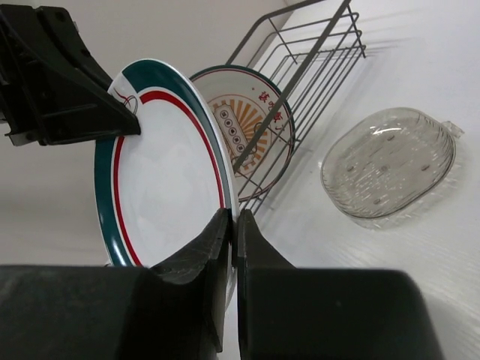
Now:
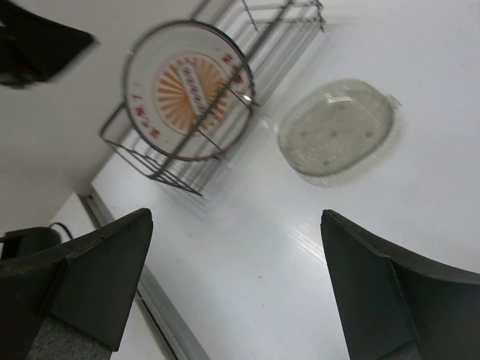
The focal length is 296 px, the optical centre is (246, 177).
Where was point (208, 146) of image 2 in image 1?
[249, 186]
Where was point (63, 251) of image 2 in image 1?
on the gripper
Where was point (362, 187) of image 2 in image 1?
[422, 231]
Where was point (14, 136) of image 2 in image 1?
[75, 182]
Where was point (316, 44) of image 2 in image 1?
[358, 71]
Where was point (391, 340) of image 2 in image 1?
on the gripper
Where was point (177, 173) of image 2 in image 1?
hidden
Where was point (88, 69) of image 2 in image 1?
hidden
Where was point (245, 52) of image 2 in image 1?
[282, 88]
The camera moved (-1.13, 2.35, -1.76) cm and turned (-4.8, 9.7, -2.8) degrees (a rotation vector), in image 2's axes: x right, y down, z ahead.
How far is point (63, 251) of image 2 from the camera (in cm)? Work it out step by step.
Same point in image 1: it moves with the camera, so can't triangulate
Estimated depth ~ 8.9 cm
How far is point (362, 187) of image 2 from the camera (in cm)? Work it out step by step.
Same point in image 1: (422, 231)
Lens distortion: small
With the camera's turn undone = (422, 231) rotated by (4.8, -9.7, 2.8) degrees = (356, 209)
Parallax in y = 209 - 187 = 22 px
Pixels from centre = 209 - 177 = 32 px
Depth = (focal length * move down - pixels from centre * move ahead) / parallax = (296 * 2.35 - 32 * (-1.76)) / 22 = (695.6 - (-56.32)) / 22 = 751.92 / 22 = 34.2 cm
